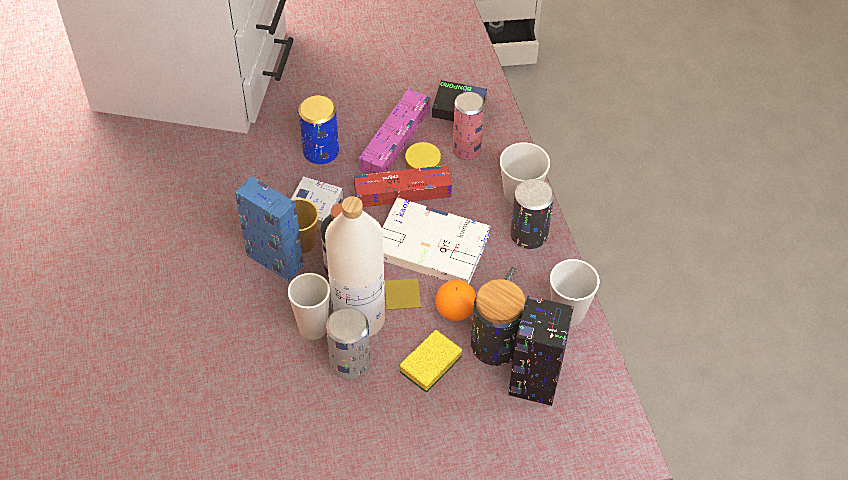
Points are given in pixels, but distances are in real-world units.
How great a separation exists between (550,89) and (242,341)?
1.42 meters

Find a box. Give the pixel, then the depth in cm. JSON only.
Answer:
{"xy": [539, 350], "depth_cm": 185.4}

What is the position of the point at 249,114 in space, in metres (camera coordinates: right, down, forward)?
(-0.322, -0.231, 2.282)

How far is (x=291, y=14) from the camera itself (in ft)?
8.15

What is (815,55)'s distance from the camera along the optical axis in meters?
3.27

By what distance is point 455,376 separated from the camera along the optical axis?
6.589ft

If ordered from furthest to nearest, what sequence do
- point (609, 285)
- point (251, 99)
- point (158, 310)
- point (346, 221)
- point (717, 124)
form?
point (717, 124) > point (609, 285) > point (251, 99) > point (158, 310) > point (346, 221)

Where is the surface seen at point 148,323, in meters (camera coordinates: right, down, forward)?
(-0.459, 0.139, 2.061)

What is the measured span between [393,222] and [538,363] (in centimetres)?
41.6

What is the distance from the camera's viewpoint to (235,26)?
209.9cm

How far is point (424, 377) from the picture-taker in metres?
1.98

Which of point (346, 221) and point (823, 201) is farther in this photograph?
point (823, 201)

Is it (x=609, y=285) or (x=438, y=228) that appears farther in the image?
(x=609, y=285)

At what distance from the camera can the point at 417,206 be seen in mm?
2176

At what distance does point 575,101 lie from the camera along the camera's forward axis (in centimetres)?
317.0

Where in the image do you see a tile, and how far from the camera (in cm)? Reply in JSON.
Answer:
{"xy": [402, 294], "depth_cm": 209.7}

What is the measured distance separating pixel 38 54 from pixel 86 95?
0.20 metres

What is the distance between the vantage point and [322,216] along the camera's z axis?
2.16m

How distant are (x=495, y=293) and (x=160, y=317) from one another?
570mm
